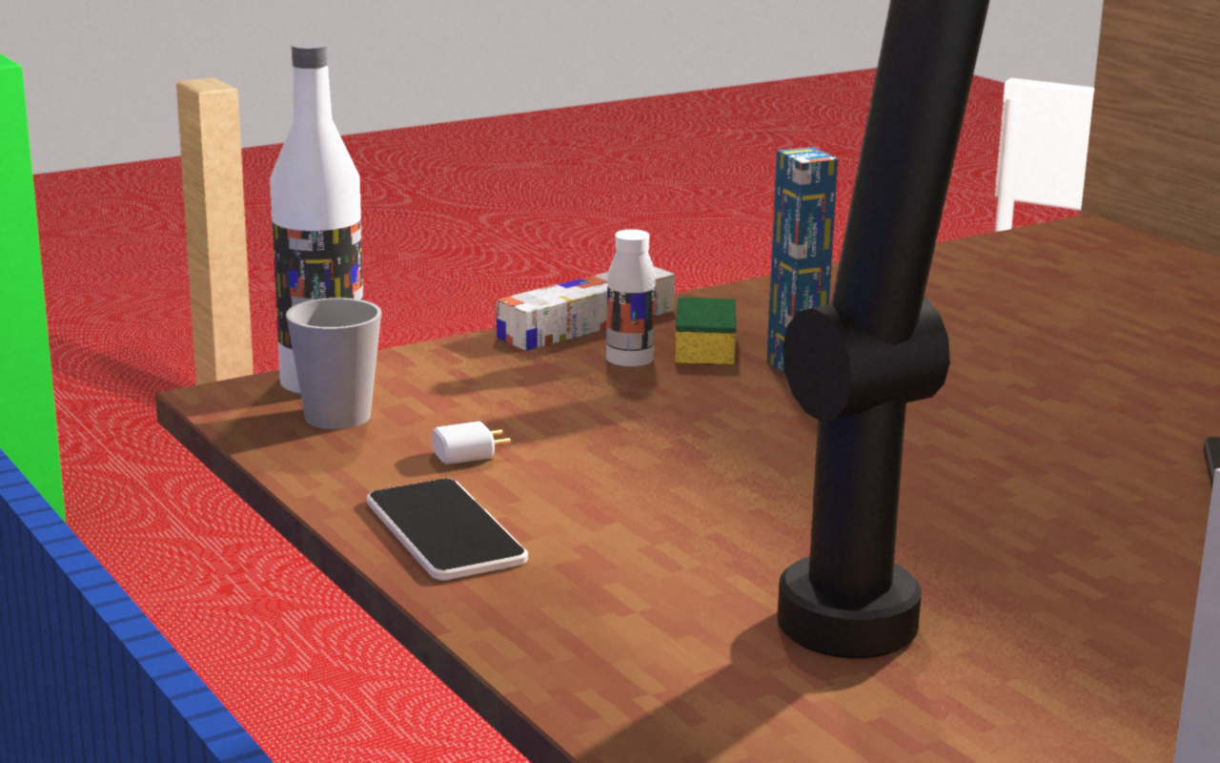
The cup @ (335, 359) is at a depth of 1.6 meters.
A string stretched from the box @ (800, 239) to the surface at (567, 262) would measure 3.5 meters.
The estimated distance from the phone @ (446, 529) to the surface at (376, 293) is 3.5 meters.
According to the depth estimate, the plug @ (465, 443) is 1.5 meters from the camera.
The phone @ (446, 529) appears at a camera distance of 1.4 meters.
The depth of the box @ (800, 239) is 1.7 meters.
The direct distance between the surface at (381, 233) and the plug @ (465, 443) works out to 3.9 meters.
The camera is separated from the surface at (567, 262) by 5.1 meters.
